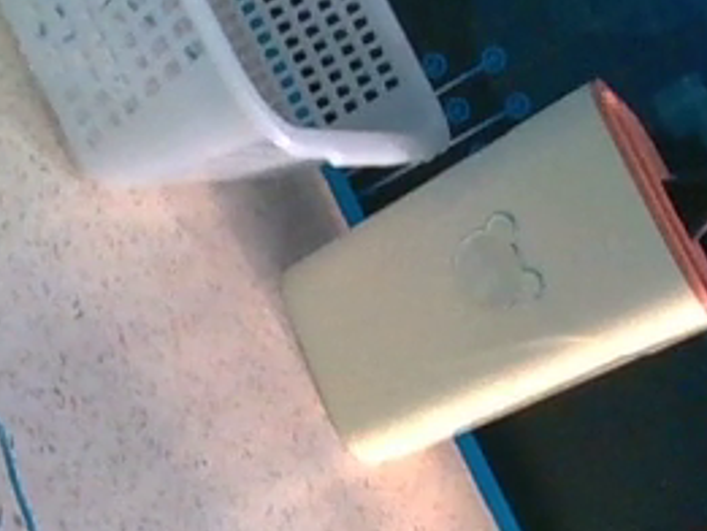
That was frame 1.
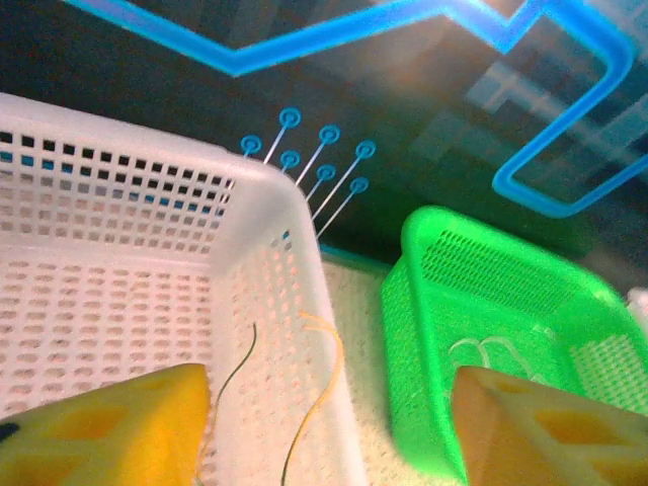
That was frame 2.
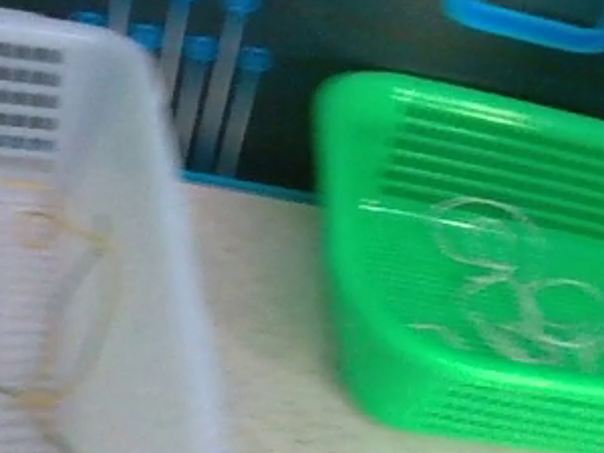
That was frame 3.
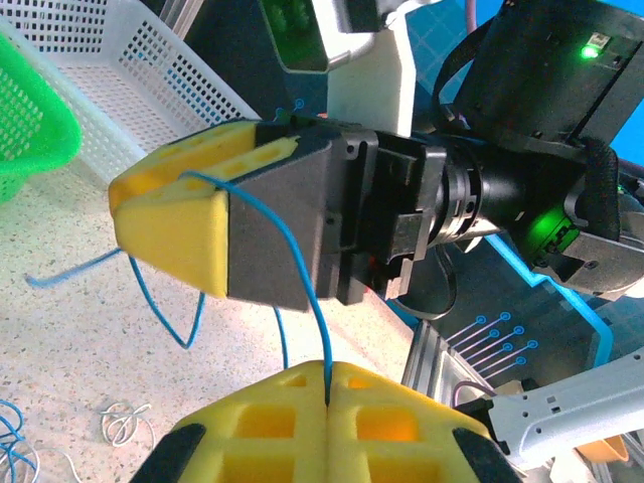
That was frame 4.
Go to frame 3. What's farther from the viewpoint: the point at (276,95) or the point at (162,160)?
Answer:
the point at (276,95)
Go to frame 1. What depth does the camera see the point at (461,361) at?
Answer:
roughly 0.533 meters
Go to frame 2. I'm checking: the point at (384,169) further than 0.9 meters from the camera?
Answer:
no
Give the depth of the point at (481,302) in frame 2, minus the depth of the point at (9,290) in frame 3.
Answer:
0.082 meters
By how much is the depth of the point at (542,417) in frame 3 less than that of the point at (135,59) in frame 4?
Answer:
0.221 meters
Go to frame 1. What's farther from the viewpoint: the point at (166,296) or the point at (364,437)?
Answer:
the point at (364,437)
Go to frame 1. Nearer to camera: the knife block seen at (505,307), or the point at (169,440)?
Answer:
the point at (169,440)
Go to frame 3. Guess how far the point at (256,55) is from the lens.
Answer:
roughly 0.531 meters
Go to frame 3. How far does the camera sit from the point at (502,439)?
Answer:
roughly 0.424 meters
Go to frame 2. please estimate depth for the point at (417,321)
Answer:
roughly 0.309 meters
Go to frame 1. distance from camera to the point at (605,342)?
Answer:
roughly 0.509 meters
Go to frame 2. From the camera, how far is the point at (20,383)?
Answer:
roughly 0.236 meters
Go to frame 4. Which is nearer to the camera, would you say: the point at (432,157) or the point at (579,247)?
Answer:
the point at (432,157)
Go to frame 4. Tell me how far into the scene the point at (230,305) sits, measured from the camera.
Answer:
roughly 0.488 meters
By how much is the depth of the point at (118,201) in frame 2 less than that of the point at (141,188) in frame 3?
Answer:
0.101 meters
